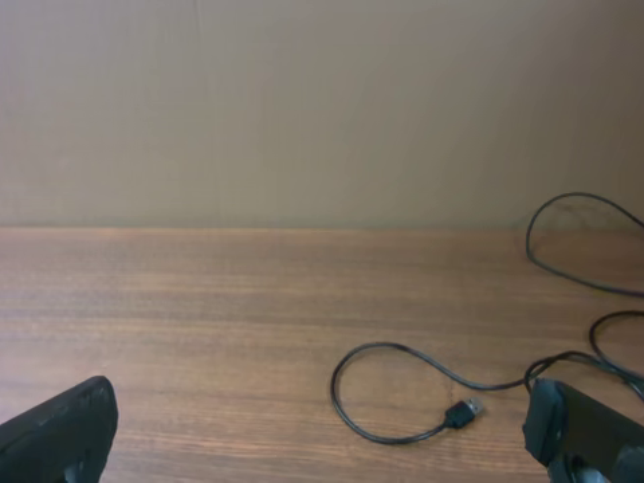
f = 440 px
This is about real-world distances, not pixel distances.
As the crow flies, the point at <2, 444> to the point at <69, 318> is forty-five centimetres.
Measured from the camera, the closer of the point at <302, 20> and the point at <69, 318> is the point at <69, 318>.
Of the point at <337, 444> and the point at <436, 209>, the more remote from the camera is the point at <436, 209>.
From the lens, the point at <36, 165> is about sixty-five centimetres away.
